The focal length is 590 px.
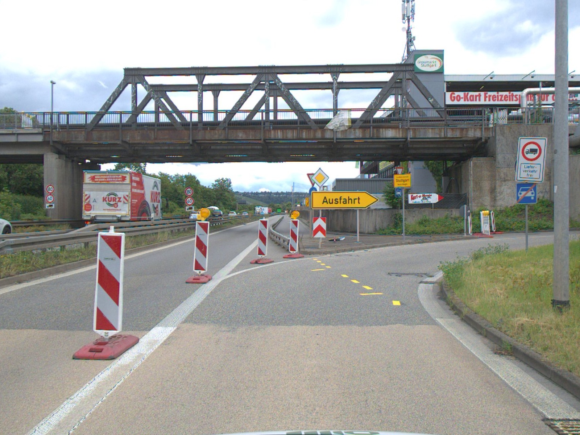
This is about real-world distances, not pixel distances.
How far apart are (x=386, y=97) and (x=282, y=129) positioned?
9.01 meters

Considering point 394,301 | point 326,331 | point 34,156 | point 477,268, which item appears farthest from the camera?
point 34,156

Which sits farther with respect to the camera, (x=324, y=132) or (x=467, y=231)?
(x=324, y=132)

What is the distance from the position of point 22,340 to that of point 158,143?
36.9 metres

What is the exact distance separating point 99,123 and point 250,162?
12.2m

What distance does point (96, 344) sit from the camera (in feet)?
21.1

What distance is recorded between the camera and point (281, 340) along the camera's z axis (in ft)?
23.5

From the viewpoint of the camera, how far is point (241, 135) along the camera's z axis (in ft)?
134

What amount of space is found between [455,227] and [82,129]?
26.4m

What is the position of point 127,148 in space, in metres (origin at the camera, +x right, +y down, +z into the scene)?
(-11.72, -4.75, 42.49)

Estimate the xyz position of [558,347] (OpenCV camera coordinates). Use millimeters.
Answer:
(2811, 1300, 6089)

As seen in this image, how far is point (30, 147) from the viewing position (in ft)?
141

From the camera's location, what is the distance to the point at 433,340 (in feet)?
23.5

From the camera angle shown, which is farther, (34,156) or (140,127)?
(140,127)

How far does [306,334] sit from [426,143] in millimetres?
35621

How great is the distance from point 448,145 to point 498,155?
5.34 meters

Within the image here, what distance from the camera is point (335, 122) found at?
40.1 meters

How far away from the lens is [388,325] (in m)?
8.16

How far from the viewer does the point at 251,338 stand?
732 centimetres

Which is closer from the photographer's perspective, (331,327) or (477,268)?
(331,327)

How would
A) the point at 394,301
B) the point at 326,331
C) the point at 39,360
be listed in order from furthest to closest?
the point at 394,301 > the point at 326,331 > the point at 39,360

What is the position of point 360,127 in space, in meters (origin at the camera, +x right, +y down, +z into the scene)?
(5.58, -6.75, 45.79)

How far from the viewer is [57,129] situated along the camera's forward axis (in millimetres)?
41810
